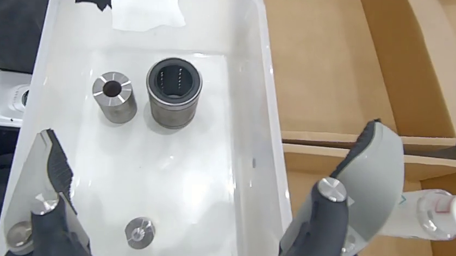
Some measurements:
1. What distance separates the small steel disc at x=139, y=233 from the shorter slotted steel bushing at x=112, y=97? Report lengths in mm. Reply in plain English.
Close to 126 millimeters.
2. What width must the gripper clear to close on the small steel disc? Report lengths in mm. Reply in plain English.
About 23 millimeters.
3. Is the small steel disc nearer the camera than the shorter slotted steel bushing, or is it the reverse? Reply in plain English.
That's the small steel disc.
